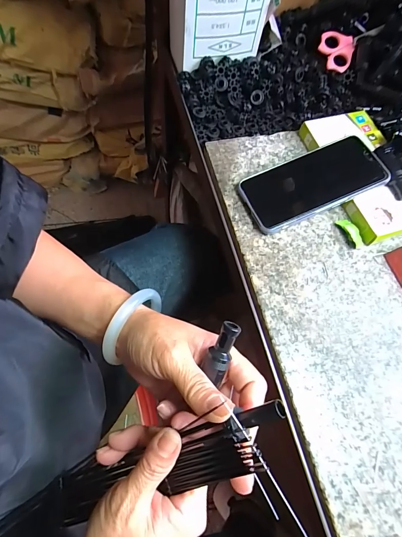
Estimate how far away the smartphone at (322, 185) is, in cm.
34.5
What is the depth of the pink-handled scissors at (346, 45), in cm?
44.2
